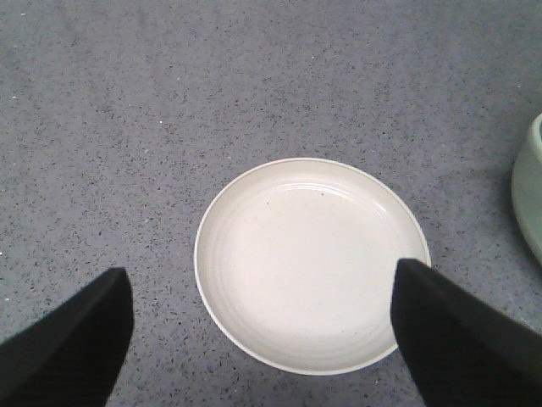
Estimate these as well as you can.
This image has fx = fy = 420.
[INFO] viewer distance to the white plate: 36.9 cm
